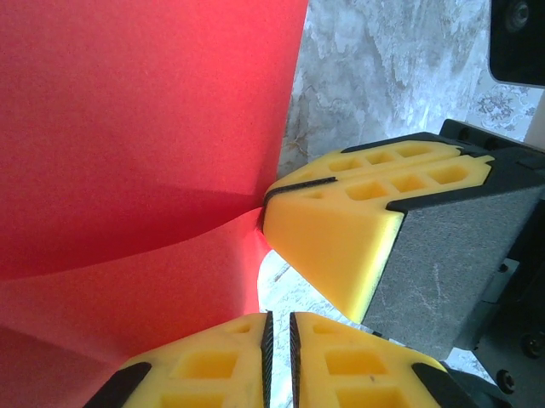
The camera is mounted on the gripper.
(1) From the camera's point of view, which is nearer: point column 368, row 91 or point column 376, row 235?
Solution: point column 376, row 235
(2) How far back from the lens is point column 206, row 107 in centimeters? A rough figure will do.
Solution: 8
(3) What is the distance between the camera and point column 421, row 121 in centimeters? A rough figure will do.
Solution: 26
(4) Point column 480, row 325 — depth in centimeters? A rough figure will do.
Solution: 11
